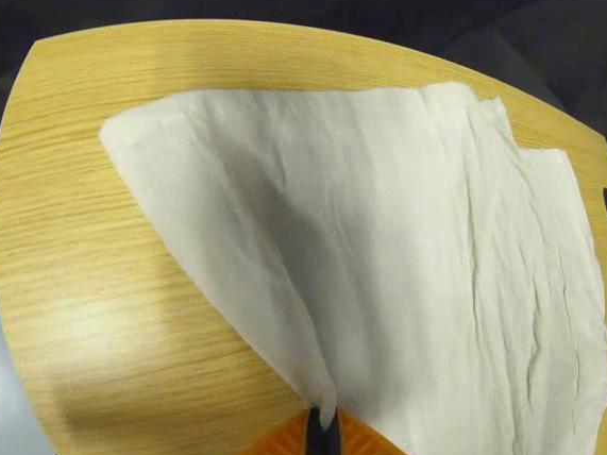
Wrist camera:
For the spot at pixel [306, 48] versus the spot at pixel [237, 394], closer to the camera is the spot at pixel [237, 394].
Looking through the camera, the spot at pixel [225, 129] is about 0.170 meters away.
The distance from the spot at pixel [552, 107] to the spot at pixel [225, 129] is 0.411 meters.
From where the picture was taken, the spot at pixel [552, 107] is about 0.331 meters away.
